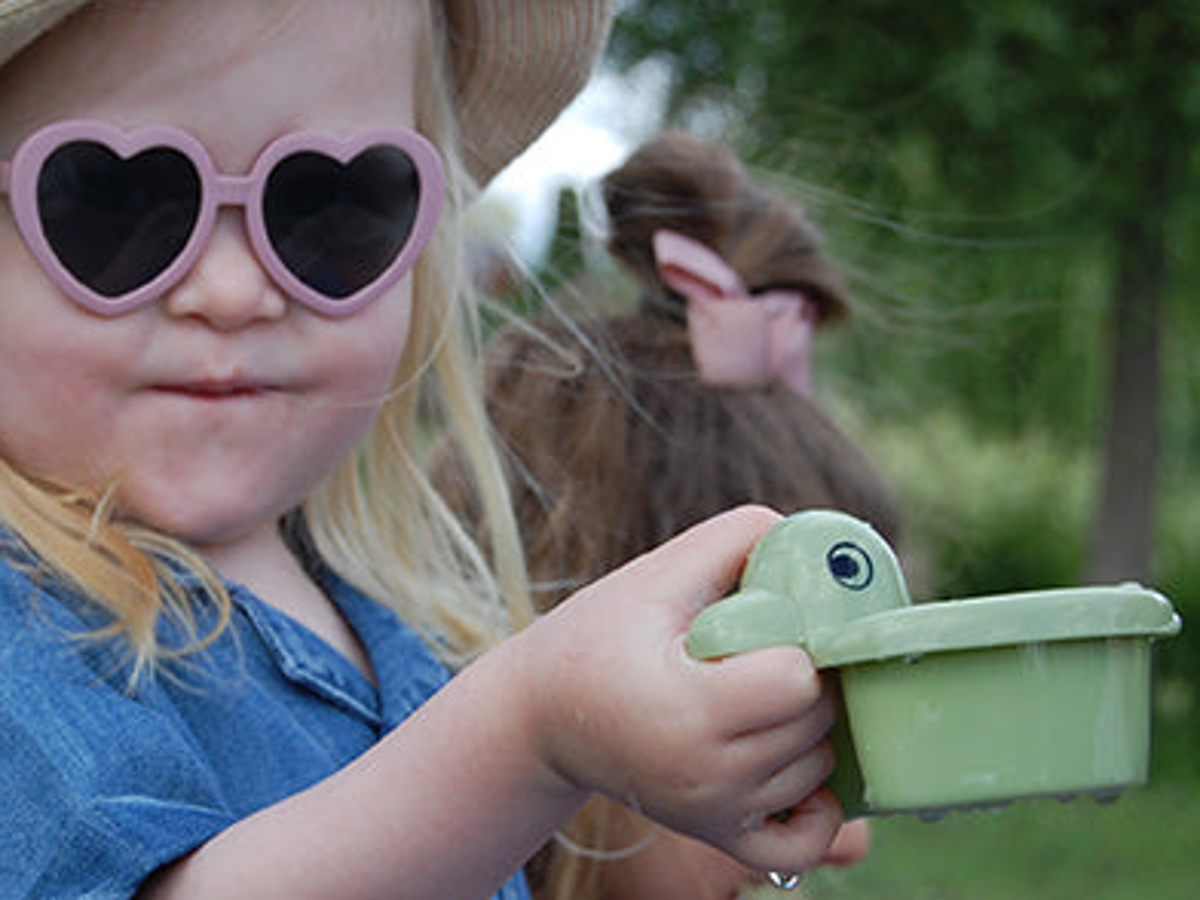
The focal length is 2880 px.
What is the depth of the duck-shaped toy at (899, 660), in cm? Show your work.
Opposite edges: (688, 628), (1150, 740)
Physical span ≈ 10.1 cm
Span in pixels = √((1150 - 688)² + (740 - 628)²) = 475 px
Distance from the camera = focal length × physical span / span in pixels = 2880 × 10.1 / 475 = 61.2 cm
